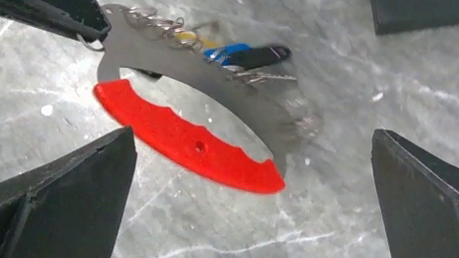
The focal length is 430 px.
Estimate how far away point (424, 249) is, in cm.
10.0
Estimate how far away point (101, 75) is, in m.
0.21
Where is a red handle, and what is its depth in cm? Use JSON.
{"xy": [178, 138], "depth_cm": 21.7}
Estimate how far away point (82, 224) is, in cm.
10.9
